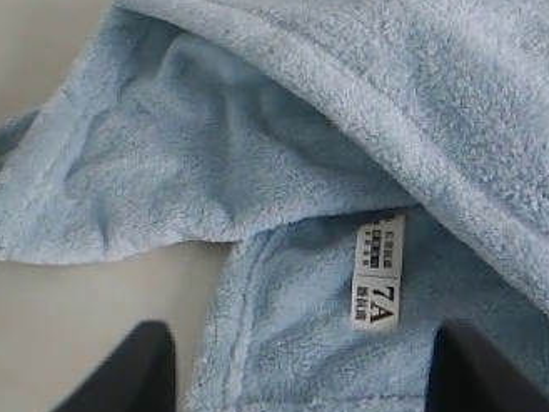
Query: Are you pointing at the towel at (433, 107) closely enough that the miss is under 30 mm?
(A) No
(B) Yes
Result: (A) No
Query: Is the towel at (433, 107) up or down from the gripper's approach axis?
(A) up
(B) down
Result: (B) down
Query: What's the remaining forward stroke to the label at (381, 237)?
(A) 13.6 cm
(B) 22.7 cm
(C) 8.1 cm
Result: (B) 22.7 cm
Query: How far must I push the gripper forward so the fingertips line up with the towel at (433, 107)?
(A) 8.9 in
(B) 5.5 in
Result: (A) 8.9 in
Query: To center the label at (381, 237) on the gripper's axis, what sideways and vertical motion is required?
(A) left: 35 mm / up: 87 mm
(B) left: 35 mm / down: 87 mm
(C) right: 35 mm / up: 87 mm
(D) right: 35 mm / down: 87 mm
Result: (D) right: 35 mm / down: 87 mm
